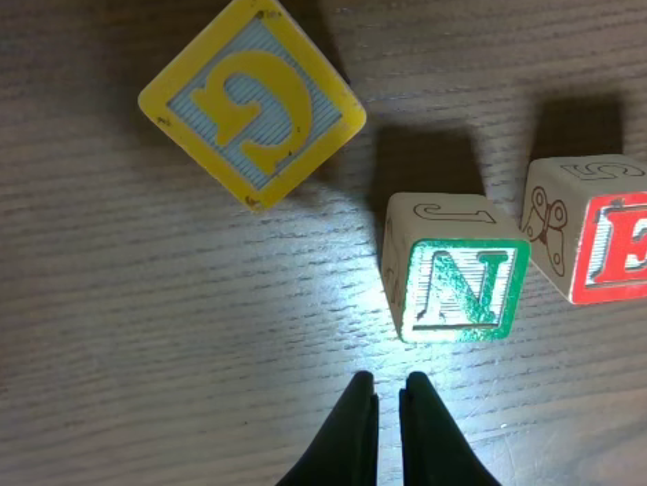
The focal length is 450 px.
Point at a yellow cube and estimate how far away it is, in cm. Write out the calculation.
Location: (249, 99)
Edge pixels: (198, 162), (314, 47)
Span in the image = √((314 − 198)² + (162 − 47)²) = 163 px
Actual span ≈ 3.0 cm
Depth = focal length × actual span ÷ span in the image = 450 × 3.0 ÷ 163 = 8.3 cm
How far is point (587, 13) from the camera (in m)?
0.112
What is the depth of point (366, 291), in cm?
13.7
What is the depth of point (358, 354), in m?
0.148
